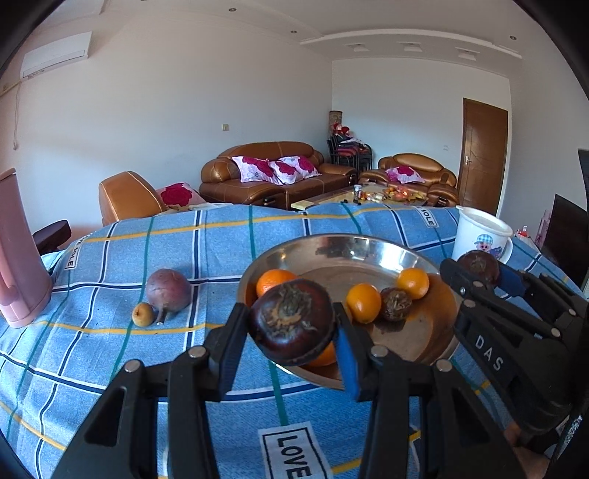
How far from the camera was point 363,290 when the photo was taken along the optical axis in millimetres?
211

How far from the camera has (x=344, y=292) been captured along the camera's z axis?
0.848 feet

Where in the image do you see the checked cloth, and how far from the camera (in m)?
[110, 258], 0.261 m

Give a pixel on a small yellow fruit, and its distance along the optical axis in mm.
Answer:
(143, 314), 196 mm

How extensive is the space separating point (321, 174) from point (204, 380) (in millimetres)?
3318

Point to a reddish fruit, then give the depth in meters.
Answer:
(168, 290), 0.205 meters

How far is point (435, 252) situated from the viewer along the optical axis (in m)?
0.32

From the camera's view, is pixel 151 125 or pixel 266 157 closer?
pixel 151 125

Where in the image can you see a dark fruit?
(292, 322)

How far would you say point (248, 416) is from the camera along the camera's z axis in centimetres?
13.0

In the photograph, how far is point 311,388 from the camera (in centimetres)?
15.4

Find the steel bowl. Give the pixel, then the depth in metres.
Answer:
[353,244], 0.308 metres

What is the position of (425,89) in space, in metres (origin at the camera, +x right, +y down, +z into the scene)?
(2.412, -2.860, 2.625)

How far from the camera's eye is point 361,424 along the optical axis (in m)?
0.12

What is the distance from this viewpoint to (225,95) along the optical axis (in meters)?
2.26

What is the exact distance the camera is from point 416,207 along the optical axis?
14.46 inches

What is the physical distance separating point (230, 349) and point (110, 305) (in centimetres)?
24.4

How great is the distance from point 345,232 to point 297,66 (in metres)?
4.02

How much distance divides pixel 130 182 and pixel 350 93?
422.9cm

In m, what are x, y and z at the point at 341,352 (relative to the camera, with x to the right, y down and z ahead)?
(0.023, 0.044, 0.090)

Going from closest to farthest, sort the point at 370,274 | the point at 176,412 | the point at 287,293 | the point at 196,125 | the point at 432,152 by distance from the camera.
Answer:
the point at 176,412, the point at 287,293, the point at 370,274, the point at 196,125, the point at 432,152

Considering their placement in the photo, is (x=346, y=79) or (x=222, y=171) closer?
(x=222, y=171)
